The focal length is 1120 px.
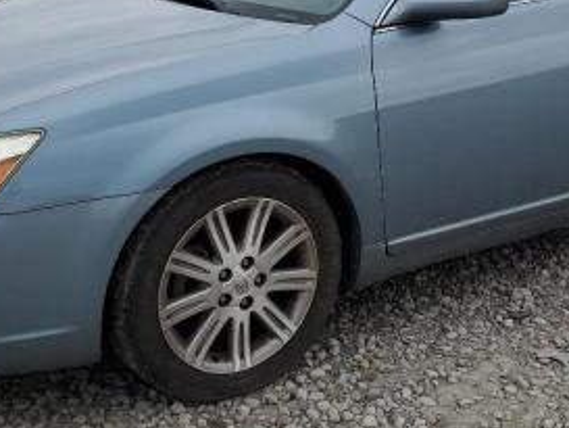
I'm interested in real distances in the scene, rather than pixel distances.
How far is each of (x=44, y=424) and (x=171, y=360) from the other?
0.41 m

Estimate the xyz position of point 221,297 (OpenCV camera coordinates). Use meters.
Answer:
(-0.18, 0.24, 3.31)

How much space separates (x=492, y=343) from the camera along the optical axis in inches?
148

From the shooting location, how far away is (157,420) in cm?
332

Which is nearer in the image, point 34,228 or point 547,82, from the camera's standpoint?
point 34,228

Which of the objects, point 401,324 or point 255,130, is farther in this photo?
point 401,324

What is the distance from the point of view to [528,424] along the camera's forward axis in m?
3.28

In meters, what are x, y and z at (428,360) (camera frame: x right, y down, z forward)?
(0.47, 0.47, 3.67)

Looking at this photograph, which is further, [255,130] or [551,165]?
[551,165]

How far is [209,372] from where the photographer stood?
10.9 ft

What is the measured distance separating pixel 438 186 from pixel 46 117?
127cm

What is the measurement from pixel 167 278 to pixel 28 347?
0.41 meters

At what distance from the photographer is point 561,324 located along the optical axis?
3.89m

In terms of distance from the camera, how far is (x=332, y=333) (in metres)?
3.85

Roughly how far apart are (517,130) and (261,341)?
110 cm

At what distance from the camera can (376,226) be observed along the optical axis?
3509mm

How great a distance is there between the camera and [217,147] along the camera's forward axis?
313cm

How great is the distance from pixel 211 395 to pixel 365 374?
52 centimetres

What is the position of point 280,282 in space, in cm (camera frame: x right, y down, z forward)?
(-1, 20, 340)

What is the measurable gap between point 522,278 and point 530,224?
41cm

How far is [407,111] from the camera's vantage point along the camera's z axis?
3446mm
